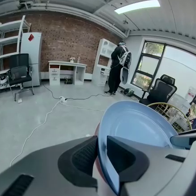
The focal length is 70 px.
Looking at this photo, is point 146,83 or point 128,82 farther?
point 128,82

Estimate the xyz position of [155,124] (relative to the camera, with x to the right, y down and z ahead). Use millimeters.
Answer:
(154, 70, 140)

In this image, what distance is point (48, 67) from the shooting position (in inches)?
77.88

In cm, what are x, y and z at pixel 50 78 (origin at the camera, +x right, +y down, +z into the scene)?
(-141.9, -59.8, 178.1)

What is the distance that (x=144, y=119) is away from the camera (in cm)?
14.9

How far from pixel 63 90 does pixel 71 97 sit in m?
0.427

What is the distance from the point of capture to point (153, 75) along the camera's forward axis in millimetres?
2113

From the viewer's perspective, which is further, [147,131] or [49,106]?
[49,106]

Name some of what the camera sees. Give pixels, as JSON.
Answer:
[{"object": "pink plate", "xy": [96, 129]}]

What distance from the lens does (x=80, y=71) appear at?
244.9cm

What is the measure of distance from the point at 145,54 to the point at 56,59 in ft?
11.220

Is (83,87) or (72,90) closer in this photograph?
(72,90)

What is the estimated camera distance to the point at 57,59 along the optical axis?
2.032 meters

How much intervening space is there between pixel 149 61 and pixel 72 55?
117.52 inches

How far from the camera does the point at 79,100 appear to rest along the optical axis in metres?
1.486

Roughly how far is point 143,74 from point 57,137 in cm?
336.0

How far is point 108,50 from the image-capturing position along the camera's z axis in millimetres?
2470

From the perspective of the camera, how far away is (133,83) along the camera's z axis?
294.6 cm
